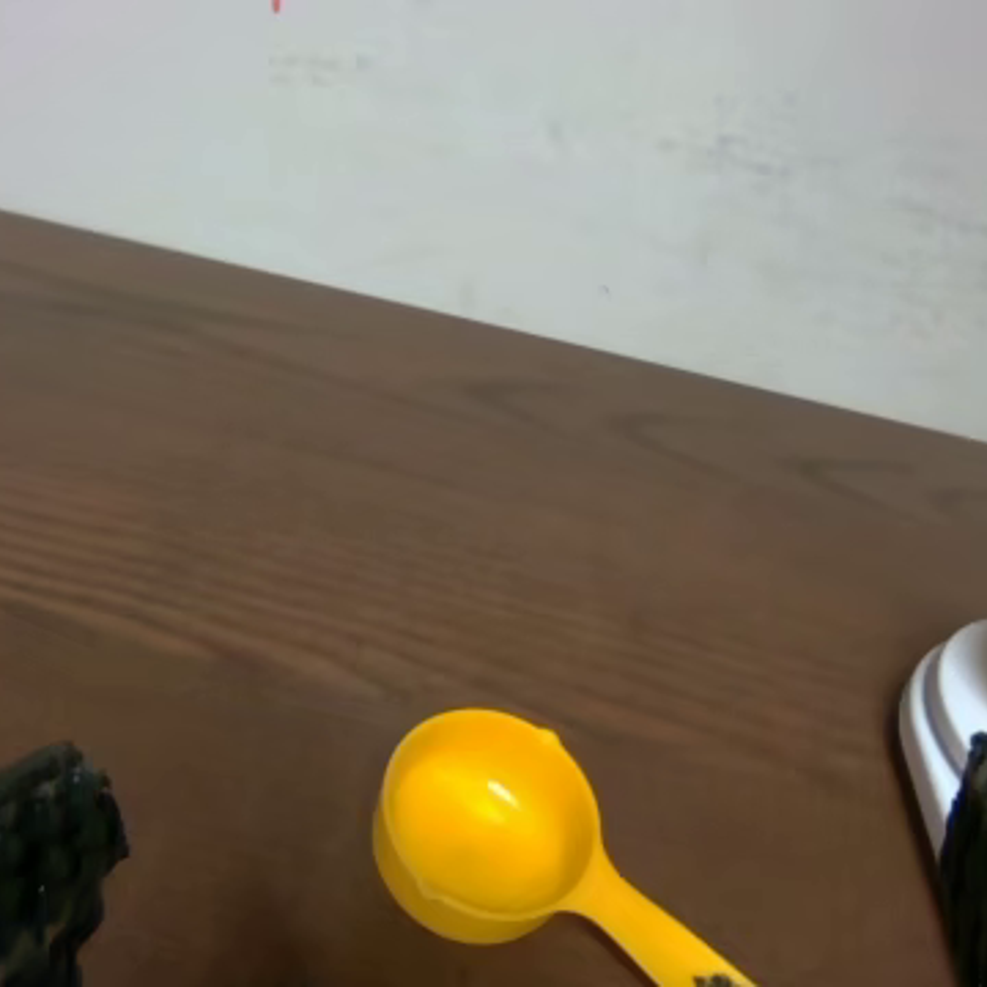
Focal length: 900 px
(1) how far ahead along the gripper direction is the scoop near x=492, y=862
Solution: The scoop near x=492, y=862 is 0.121 meters ahead.
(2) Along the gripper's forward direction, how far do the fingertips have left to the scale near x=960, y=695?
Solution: Looks like 0.196 meters.
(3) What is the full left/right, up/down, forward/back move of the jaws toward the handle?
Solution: It's 0.029 meters to the right, 0.143 meters down and 0.092 meters forward.
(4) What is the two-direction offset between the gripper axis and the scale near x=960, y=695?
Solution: To center the scale near x=960, y=695 on the tool axis, the gripper moves 0.159 meters to the right and 0.142 meters down.
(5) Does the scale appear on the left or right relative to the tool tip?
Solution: Hmm, right.
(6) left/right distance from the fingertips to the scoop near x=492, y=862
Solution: Roughly 0.014 meters to the left.
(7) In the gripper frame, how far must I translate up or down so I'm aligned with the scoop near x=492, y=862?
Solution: Approximately 0.145 meters down.
